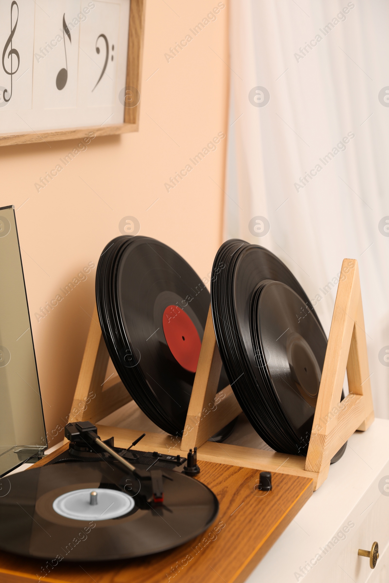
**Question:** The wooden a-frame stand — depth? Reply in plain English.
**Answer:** The depth at the wooden a-frame stand is 1.27 m.

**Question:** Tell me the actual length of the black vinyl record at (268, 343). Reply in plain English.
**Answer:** The physical length of the black vinyl record at (268, 343) comes to roughly 0.29 m.

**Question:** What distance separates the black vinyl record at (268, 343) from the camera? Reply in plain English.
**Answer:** The z-distance from the camera to the black vinyl record at (268, 343) is 1.16 m.

